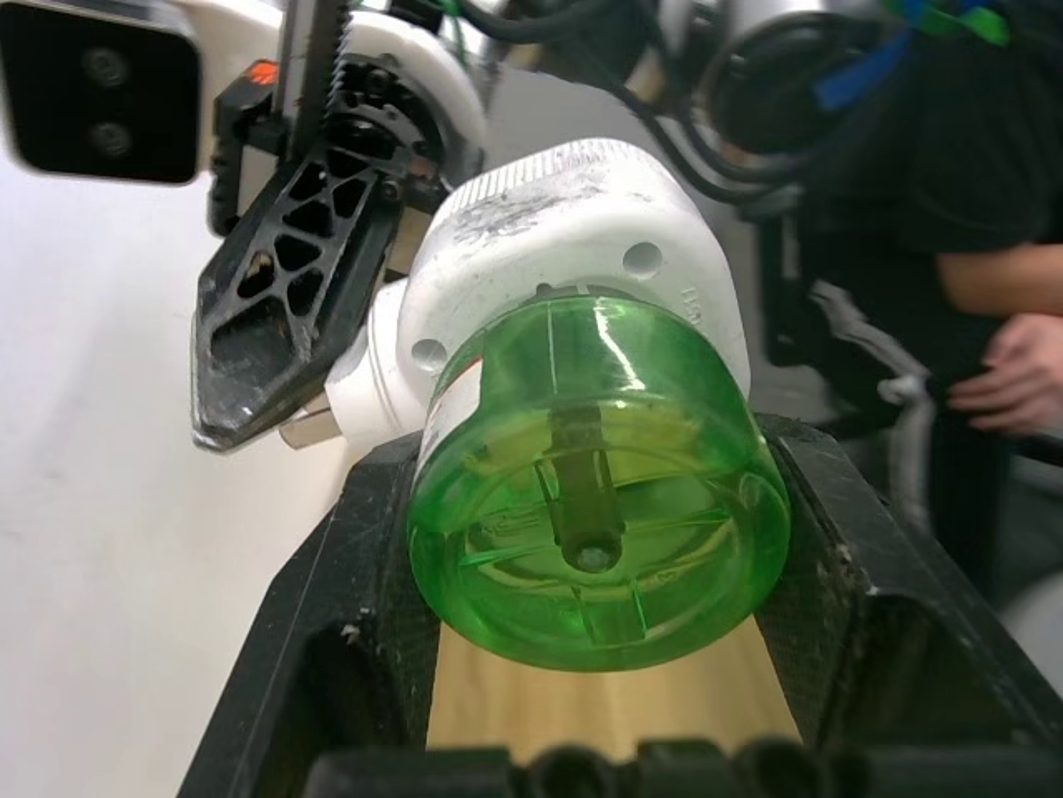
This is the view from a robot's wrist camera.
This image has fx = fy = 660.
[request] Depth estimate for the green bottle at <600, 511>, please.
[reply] I'd estimate 2.7 inches.
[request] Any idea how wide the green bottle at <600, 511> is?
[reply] Probably around 1.5 inches.
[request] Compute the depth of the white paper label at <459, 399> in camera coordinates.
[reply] Roughly 2.9 inches.
